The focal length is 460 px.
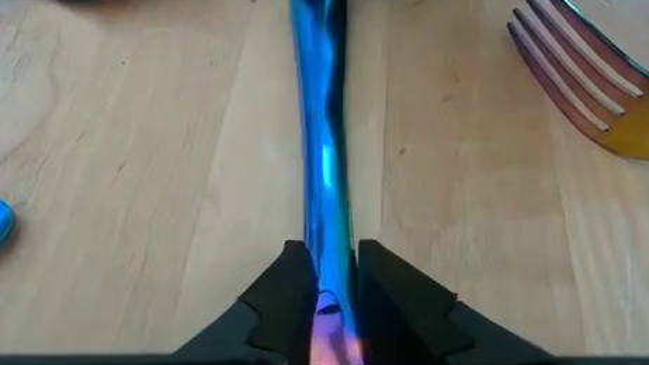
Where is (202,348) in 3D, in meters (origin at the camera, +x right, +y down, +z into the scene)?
(-0.016, 0.022, 0.059)

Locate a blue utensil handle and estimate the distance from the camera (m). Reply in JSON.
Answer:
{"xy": [320, 142], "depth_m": 0.123}

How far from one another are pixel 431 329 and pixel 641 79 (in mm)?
92

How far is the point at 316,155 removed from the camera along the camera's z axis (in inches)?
4.79

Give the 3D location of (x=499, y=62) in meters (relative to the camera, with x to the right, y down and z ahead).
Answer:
(0.055, -0.038, 0.146)

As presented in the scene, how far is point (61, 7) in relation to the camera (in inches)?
5.84

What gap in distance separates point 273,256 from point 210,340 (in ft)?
0.163

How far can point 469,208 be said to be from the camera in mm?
120

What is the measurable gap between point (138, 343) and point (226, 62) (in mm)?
85

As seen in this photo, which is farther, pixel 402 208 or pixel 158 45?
pixel 158 45

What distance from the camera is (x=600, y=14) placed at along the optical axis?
160 millimetres

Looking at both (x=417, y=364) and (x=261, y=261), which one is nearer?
(x=417, y=364)

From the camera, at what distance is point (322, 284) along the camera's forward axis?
10.4 centimetres

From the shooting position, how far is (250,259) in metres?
0.110

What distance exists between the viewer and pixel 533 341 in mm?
104

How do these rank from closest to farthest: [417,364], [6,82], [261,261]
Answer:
1. [417,364]
2. [261,261]
3. [6,82]

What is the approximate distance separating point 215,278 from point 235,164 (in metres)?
0.032

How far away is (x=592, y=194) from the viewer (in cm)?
12.5
